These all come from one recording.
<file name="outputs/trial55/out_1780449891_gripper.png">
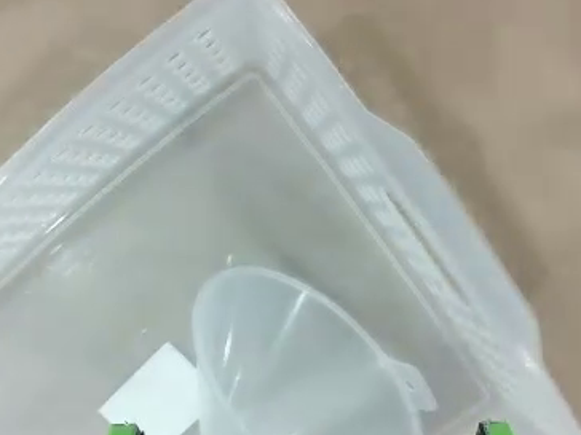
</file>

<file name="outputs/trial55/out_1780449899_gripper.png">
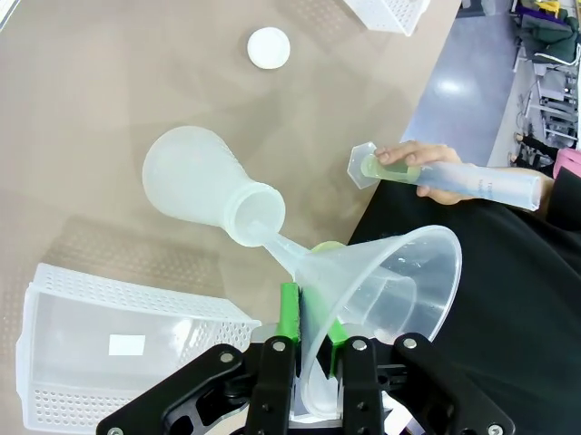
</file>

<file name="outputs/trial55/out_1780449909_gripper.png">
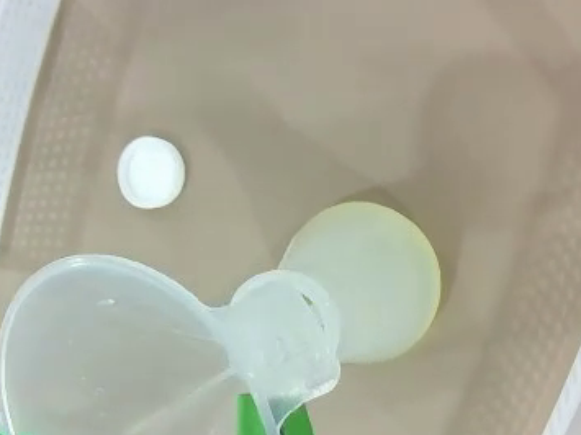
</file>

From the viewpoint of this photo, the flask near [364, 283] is 38.2 cm away.
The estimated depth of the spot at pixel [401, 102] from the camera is 38.2 cm.
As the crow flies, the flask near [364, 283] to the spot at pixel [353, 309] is 1.9 cm.
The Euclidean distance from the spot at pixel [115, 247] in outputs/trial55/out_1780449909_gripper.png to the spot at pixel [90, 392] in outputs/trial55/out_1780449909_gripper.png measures 29.6 cm.
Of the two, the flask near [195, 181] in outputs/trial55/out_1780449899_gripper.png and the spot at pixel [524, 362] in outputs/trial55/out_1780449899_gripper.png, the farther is the spot at pixel [524, 362] in outputs/trial55/out_1780449899_gripper.png.
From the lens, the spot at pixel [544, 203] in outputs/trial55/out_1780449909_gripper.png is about 35.5 cm away.
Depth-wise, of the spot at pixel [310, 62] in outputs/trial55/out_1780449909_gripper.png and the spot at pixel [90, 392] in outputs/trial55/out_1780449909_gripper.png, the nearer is the spot at pixel [90, 392] in outputs/trial55/out_1780449909_gripper.png.
